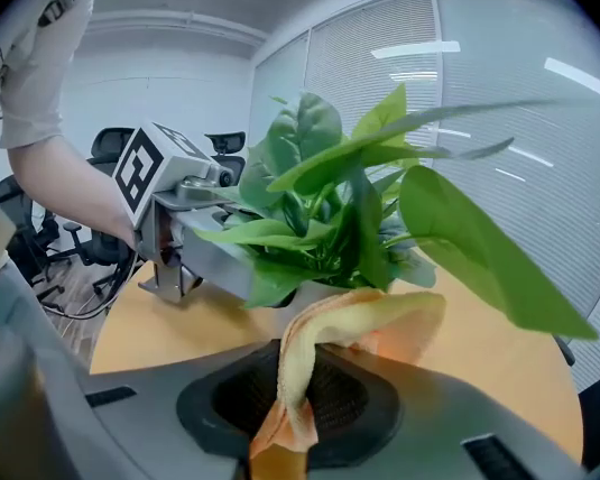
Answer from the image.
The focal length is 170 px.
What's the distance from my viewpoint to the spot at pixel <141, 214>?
10.7 centimeters
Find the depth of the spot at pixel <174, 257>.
12.4 centimeters
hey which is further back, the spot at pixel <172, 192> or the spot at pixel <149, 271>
the spot at pixel <149, 271>
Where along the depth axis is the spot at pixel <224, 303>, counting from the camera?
19.5 centimeters
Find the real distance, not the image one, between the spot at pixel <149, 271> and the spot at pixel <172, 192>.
19.0 centimeters
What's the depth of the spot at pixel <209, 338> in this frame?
14.8 centimeters
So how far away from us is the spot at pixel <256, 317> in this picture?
18.3 centimeters
